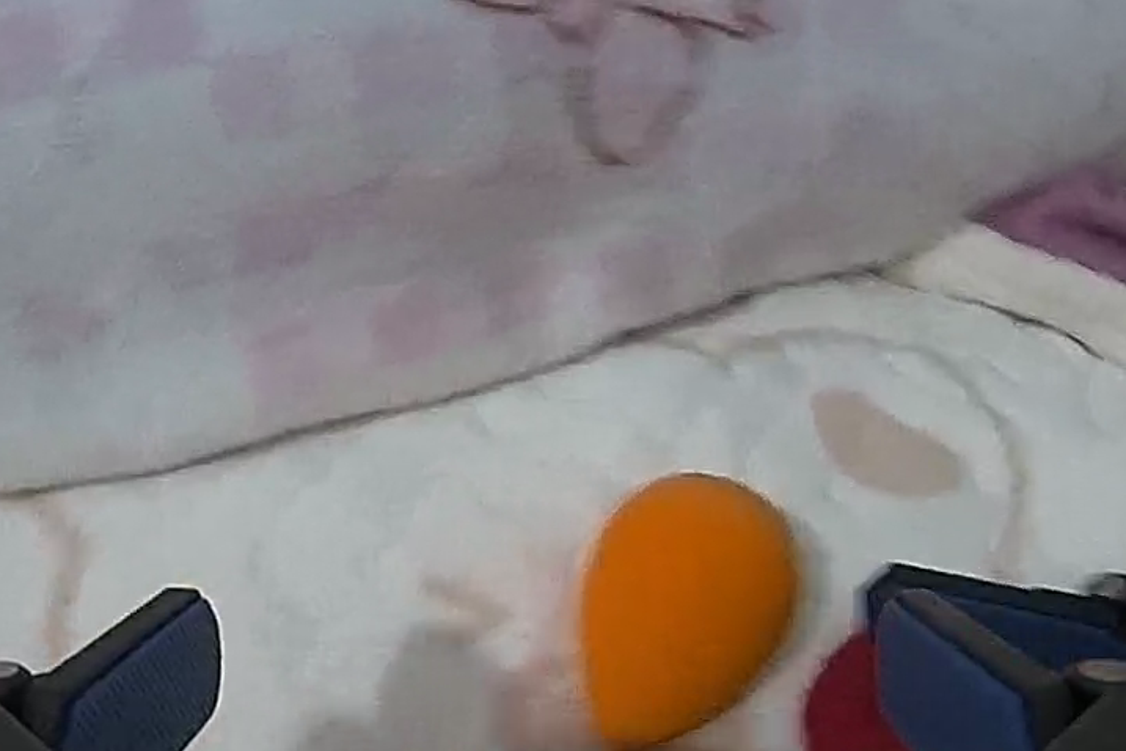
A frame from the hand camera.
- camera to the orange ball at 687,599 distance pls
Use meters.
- 0.209 m
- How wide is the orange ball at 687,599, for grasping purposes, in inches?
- 1.6 in
